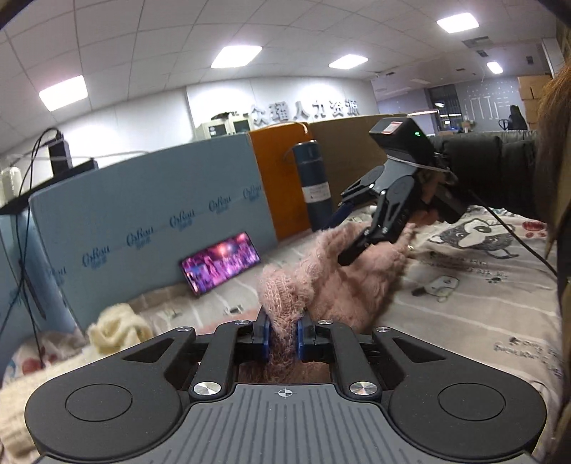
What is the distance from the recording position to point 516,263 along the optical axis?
0.257 metres

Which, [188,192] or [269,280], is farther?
[188,192]

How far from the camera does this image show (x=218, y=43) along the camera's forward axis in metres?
2.473

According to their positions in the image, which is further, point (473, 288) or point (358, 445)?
point (473, 288)

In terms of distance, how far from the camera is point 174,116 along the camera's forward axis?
345.1 centimetres

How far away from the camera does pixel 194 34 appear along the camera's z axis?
6.795 feet

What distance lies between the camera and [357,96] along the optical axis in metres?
5.230

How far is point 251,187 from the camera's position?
566 millimetres

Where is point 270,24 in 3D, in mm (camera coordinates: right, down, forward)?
(-210, -2591, 2327)

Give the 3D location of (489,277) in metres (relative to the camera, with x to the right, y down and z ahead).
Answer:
(0.247, 0.038, 0.258)

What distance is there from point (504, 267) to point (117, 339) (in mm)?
500

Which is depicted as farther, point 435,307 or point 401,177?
point 401,177

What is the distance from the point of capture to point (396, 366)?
7.0 centimetres

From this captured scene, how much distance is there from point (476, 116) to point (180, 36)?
22.518ft

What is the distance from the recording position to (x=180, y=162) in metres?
0.447

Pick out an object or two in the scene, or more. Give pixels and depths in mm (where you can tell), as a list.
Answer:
- fuzzy pink sweater (342, 271)
- dark flask (314, 186): 617 mm
- printed bedsheet (464, 285): 265 mm
- orange panel (281, 178): 658 mm

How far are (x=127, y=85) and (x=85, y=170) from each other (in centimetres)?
346.5

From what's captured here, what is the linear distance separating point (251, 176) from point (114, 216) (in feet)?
0.990
